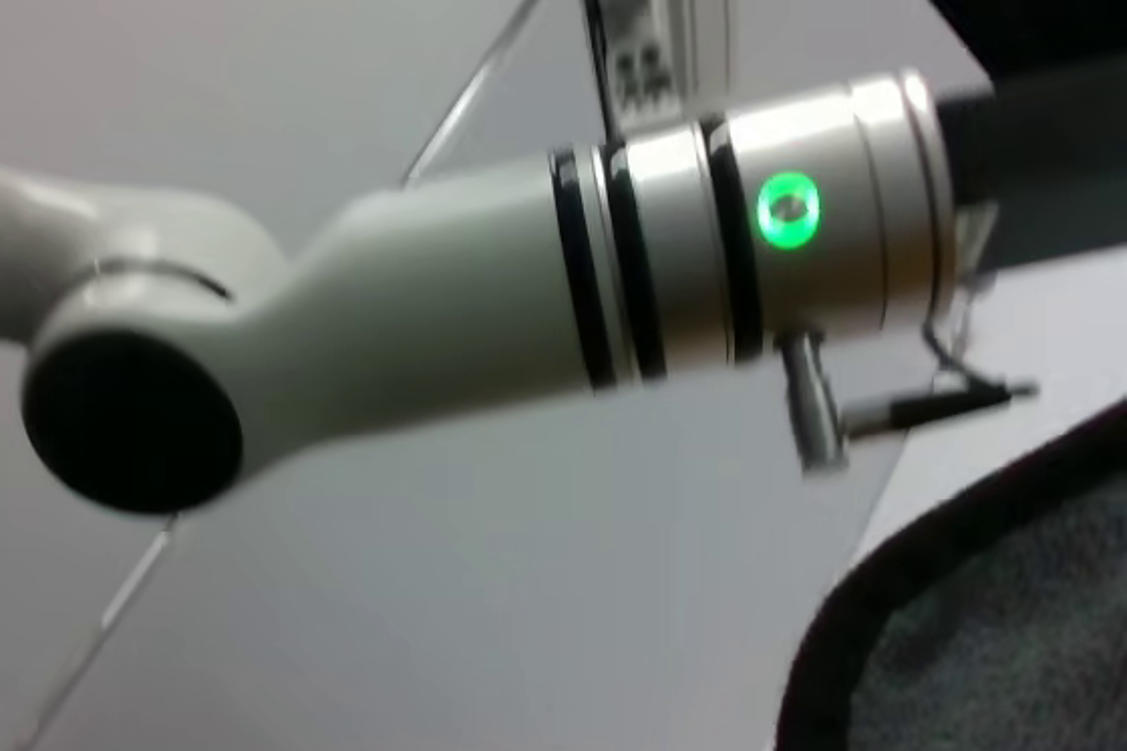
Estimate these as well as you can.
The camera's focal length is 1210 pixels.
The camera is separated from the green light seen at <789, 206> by 290 mm.
